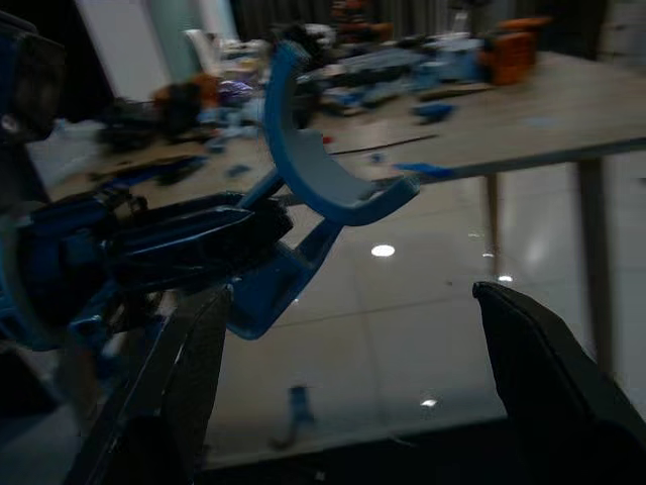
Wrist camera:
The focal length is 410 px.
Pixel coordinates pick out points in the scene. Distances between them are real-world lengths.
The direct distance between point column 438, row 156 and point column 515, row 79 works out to 0.448 metres.
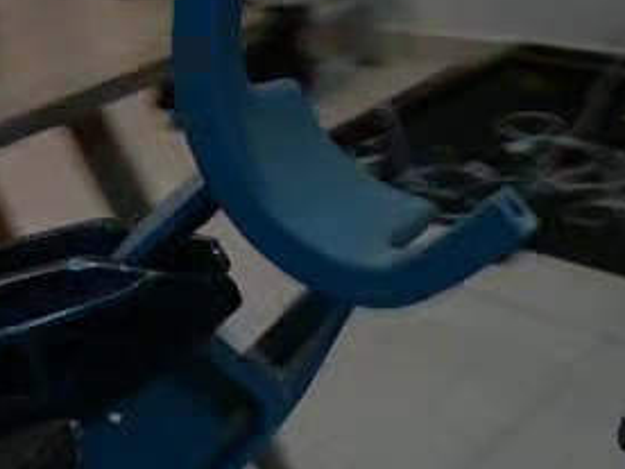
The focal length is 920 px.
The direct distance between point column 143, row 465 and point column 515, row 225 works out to 0.084 metres.
